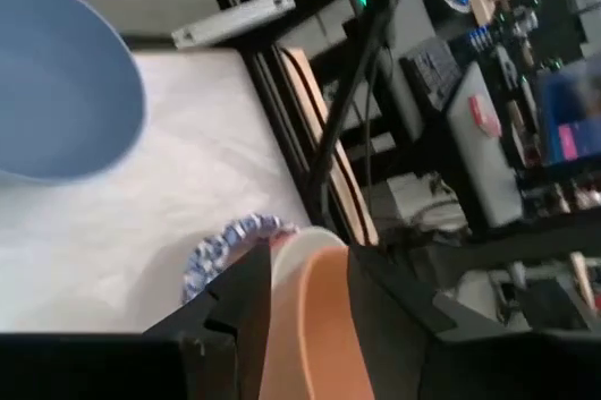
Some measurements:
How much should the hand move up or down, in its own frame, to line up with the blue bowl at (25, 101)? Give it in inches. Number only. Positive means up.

1.1

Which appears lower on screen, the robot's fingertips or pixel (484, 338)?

pixel (484, 338)

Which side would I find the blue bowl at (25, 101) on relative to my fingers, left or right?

left

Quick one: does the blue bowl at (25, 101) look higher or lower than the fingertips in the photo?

higher

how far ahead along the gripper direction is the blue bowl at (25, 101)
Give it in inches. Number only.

7.7

